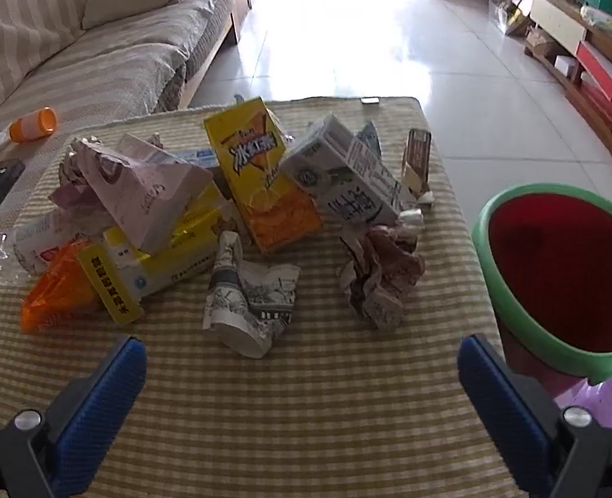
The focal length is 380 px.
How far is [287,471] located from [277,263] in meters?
0.175

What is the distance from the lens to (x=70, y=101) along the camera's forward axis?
73.2cm

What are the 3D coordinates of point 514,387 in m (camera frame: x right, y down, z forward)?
(0.051, 0.035, 0.079)

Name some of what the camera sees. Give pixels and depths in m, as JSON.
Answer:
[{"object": "green-rimmed red bin", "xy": [568, 284], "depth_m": 0.459}, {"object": "checked-cloth table", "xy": [305, 429], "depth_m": 0.245}]

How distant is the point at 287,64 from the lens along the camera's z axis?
61.25 inches

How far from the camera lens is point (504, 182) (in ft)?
3.312

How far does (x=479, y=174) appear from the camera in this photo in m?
1.034

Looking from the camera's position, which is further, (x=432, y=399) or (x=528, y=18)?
(x=528, y=18)

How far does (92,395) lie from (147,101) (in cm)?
85.0

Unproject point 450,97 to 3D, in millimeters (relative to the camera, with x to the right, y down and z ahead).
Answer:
(556, -575, 1310)

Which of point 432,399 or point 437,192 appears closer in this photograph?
point 432,399

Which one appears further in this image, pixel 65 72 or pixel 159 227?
pixel 65 72

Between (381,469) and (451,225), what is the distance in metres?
0.226

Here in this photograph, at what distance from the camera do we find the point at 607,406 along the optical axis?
40.9cm

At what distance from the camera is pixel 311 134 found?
277 mm

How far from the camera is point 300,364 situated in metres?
0.276

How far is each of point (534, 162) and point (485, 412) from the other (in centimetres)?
123.6

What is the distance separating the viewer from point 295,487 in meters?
0.219
